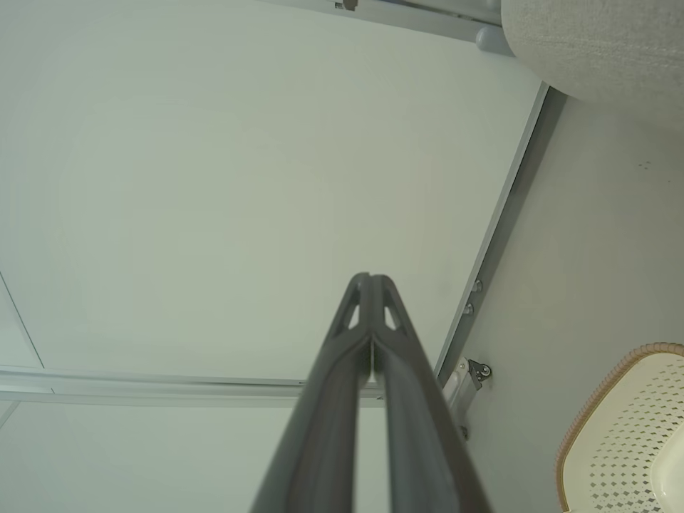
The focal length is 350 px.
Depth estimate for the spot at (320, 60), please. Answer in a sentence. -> I'd say 65.3 centimetres.
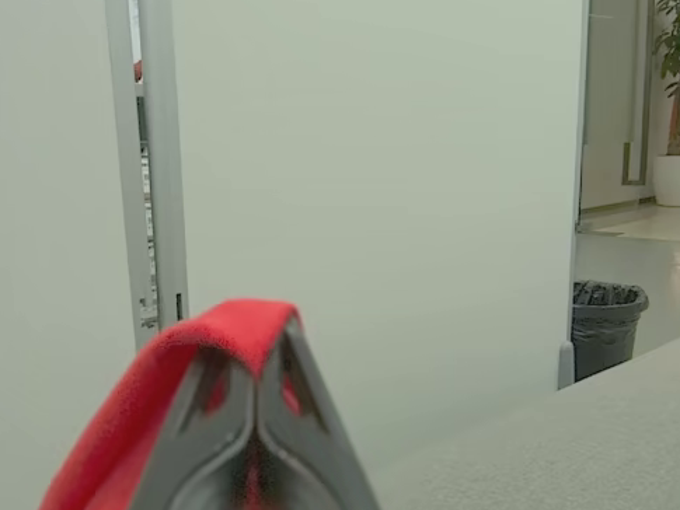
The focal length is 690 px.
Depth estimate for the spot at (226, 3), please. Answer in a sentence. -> I'd say 85.9 centimetres.
